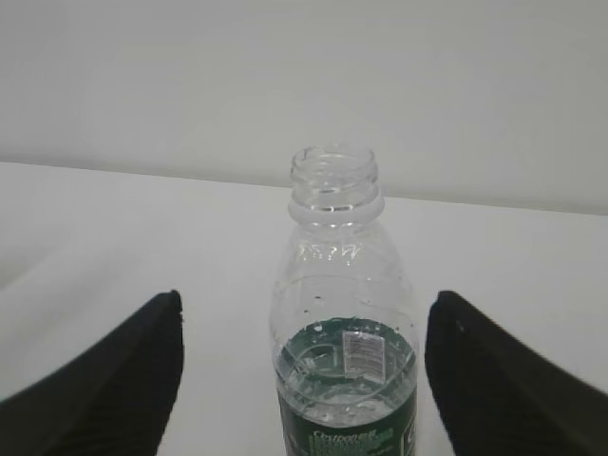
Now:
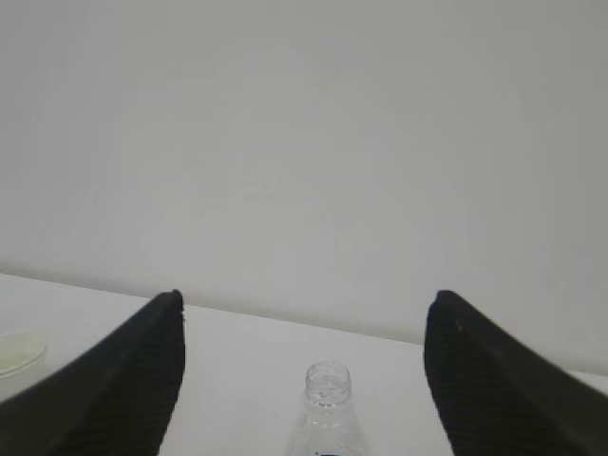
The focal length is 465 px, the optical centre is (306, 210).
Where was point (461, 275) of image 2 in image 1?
[531, 104]
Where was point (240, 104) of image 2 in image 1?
out of view
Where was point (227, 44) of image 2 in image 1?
out of view
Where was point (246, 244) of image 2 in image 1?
[237, 92]
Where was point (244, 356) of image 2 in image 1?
[242, 229]
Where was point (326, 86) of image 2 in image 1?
out of view
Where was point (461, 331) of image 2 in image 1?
on the gripper
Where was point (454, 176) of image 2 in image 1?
out of view
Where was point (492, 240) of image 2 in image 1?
[582, 43]
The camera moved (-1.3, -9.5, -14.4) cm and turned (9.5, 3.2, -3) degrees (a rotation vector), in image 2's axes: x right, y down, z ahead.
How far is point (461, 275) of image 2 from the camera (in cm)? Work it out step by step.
Same point in image 1: (531, 104)
Lens distortion: small
Corrected for the turn = (531, 104) rotated by (-9.5, -3.2, 3) degrees = (498, 195)
Shift in y = 195 - 275 = -80 px
Pixels from centre = 195 - 210 = -15 px
Depth = (focal length * move down - pixels from centre * move ahead) / shift = (465 * (-9.5) - (-15) * (-14.4)) / (-80) = (-4417.5 - 216) / (-80) = -4633.5 / (-80) = 57.9 cm
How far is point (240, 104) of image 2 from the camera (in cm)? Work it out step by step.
Same point in image 1: out of view, so can't triangulate
Estimated depth ≈ 58.3 cm
